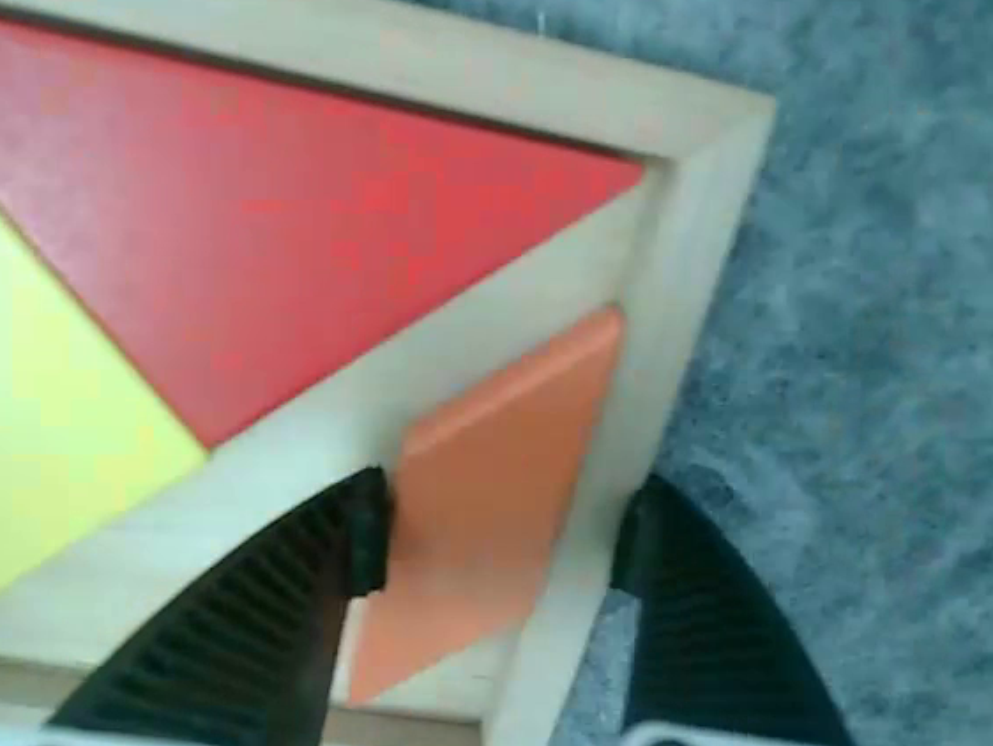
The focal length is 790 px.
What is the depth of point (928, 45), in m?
0.102
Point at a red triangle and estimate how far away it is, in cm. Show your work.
Pixel: (250, 227)
Endpoints: (182, 418), (258, 76)
Apparent size = √((258 − 182)² + (418 − 76)²) = 350 px
Physical size ≈ 5.0 cm
Distance = focal length × physical size / apparent size = 790 × 5.0 / 350 = 11.3 cm
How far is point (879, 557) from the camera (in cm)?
13.0
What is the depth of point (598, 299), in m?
0.116
